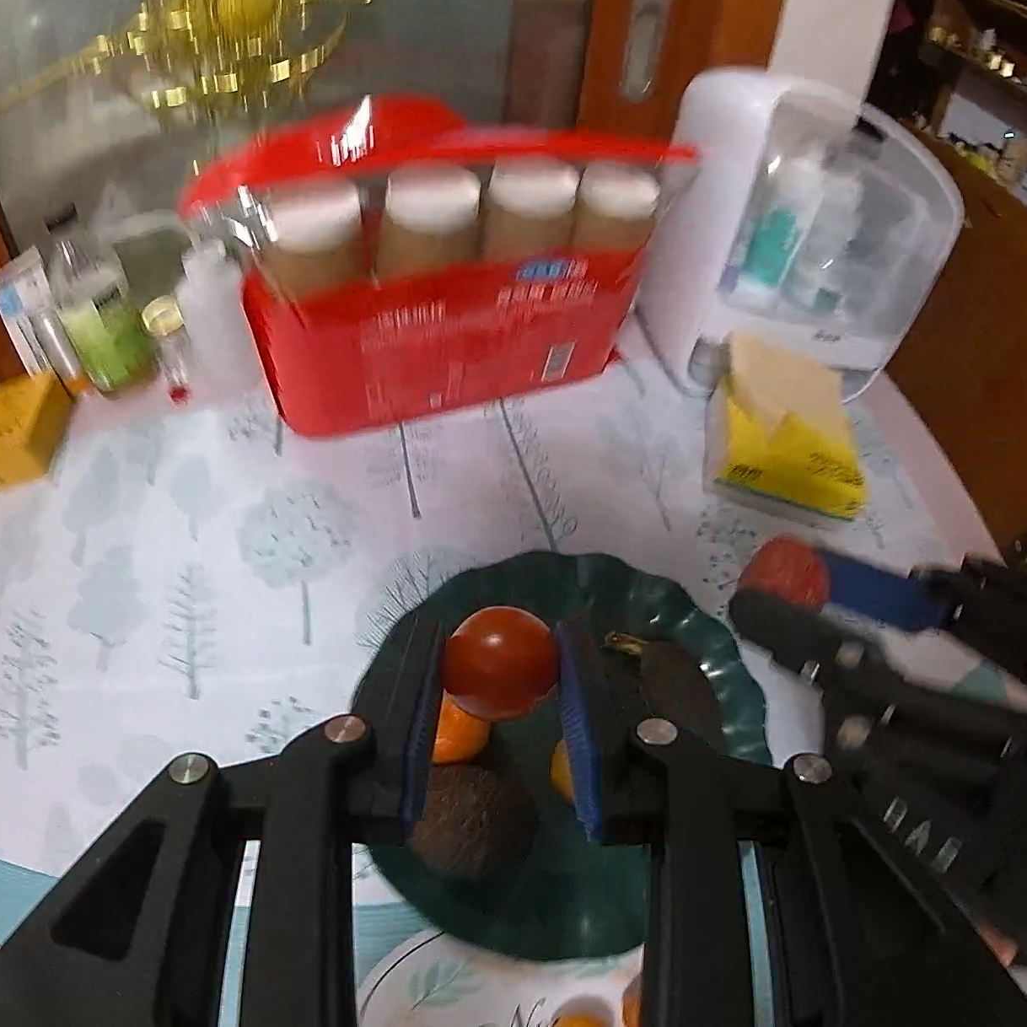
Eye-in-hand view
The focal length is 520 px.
### Cropping away the lower part of the picture bit by bit, which of the red tomato at (501, 659) or the yellow tissue pack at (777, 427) is the last to remain?
the yellow tissue pack

### Is it correct to say that the red tomato at (501, 659) sits farther from the camera than the yellow tissue pack?
no

### False or true: from the camera, it is false that the red tomato at (501, 659) is left of the yellow tissue pack?
false

### With only the camera's flash as light, would the yellow tissue pack receive more flash light than the red tomato at (501, 659)?
no

### If the camera were centred on the yellow tissue pack and should pan to centre the red tomato at (501, 659), which pan direction would be an error, right or left?
right

